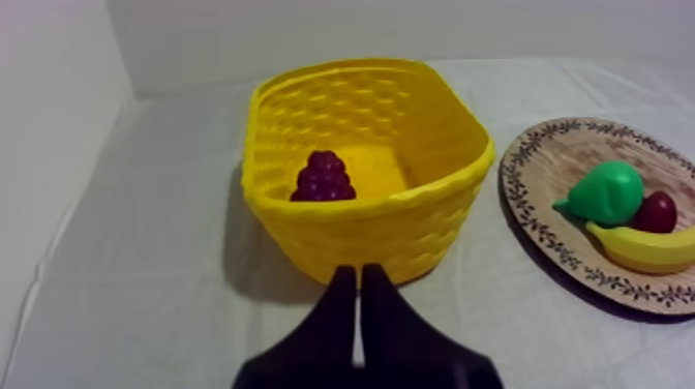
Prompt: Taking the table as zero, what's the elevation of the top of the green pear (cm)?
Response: 6.5 centimeters

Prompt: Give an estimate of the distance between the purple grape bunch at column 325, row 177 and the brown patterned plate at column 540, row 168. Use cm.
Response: 25.6 centimeters

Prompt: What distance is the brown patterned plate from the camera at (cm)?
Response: 42.7 centimeters

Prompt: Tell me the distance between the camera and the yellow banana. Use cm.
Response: 30.0 centimeters

